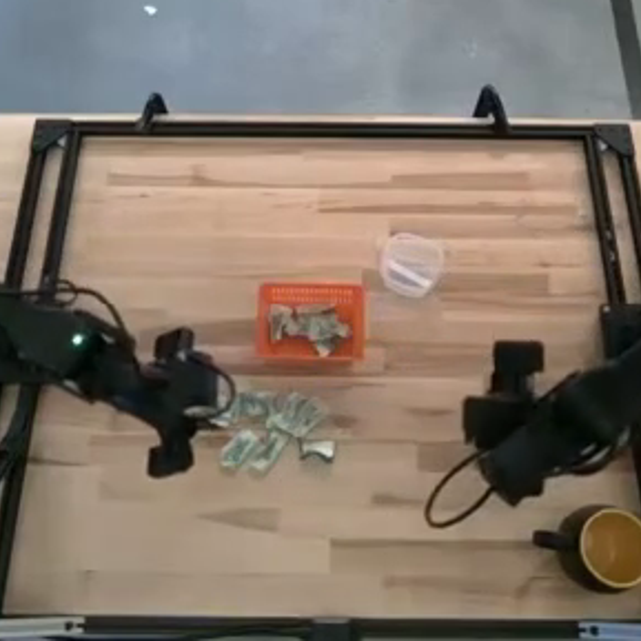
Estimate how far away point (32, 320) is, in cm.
72.1
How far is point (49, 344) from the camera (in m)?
0.723
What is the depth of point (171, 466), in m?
0.807
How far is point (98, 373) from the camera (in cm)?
74.0
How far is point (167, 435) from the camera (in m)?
0.838
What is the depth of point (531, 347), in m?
0.869
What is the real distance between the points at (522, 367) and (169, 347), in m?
0.438
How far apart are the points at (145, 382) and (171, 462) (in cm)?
14.2
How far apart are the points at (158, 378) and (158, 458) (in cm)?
14.7
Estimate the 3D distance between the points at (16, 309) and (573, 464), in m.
0.588
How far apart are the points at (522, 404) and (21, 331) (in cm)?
55.3
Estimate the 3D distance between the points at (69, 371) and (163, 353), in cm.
17.5
